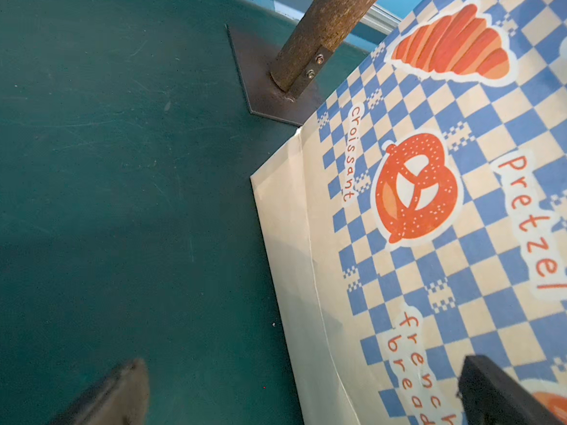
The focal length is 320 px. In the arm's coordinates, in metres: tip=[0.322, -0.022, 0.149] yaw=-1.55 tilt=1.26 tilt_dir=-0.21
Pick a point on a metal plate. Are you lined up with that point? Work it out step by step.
Metal plate: at (271, 103)
Spot straight below the gripper: (163, 412)
Gap right in the image ≈ 0.044 m
Gap up in the image ≈ 0.282 m
Image right, in the arm's axes = (cos(yaw), sin(yaw)) = (cos(-1.55), sin(-1.55)) = (0.021, -1.000)
Image up, in the arm's axes = (-sin(yaw), cos(yaw)) = (1.000, 0.021)
Move = gap right × image right + gap up × image up = 0.044 × (0.021, -1.000) + 0.282 × (1.000, 0.021) = (0.283, -0.038) m
New position = tip + move = (0.322, -0.022) + (0.283, -0.038) = (0.605, -0.060) m
Distance to move = √(0.283² + (-0.038)²) = 0.286 m
Lined up (within 0.02 m)? 0.286 ≥ 0.02, so no
